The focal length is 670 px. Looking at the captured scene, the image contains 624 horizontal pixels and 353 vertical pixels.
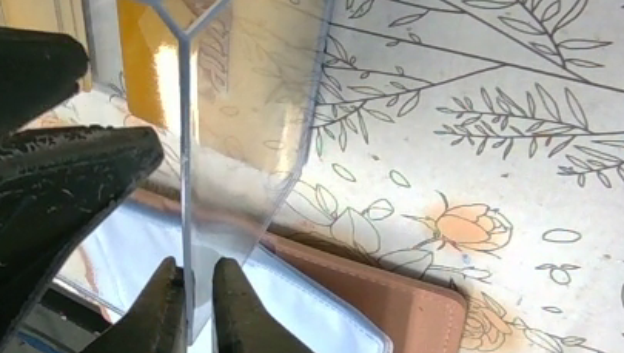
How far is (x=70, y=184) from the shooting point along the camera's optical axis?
120 millimetres

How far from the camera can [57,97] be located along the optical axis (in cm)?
14.8

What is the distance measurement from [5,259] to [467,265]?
0.395ft

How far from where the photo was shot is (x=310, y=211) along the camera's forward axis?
0.201 meters

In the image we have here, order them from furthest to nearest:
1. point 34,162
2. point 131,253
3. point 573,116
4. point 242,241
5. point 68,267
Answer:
point 68,267 → point 131,253 → point 242,241 → point 573,116 → point 34,162

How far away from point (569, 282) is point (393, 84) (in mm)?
68

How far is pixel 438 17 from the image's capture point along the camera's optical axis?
0.143 m

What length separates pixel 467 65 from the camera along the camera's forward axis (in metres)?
0.147

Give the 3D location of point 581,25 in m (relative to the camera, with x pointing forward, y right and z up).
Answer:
(0.132, 0.049, 0.028)

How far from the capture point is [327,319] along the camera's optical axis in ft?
0.679

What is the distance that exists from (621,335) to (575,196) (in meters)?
0.046

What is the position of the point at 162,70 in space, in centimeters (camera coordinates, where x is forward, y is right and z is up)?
(18.4, -4.2, 3.0)

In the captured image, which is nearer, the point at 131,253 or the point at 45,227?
the point at 45,227

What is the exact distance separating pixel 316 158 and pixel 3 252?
9.1cm

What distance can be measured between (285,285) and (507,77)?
97 millimetres

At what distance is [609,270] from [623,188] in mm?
26

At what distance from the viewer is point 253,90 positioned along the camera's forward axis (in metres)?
0.172

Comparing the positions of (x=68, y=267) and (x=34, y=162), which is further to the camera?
(x=68, y=267)

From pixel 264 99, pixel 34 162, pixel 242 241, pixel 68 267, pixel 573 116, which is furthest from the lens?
pixel 68 267

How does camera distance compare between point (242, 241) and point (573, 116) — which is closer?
point (573, 116)

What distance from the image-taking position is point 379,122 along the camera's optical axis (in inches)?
6.61

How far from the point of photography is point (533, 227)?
16.9cm

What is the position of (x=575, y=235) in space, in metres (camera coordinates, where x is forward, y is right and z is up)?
(0.165, 0.060, -0.014)
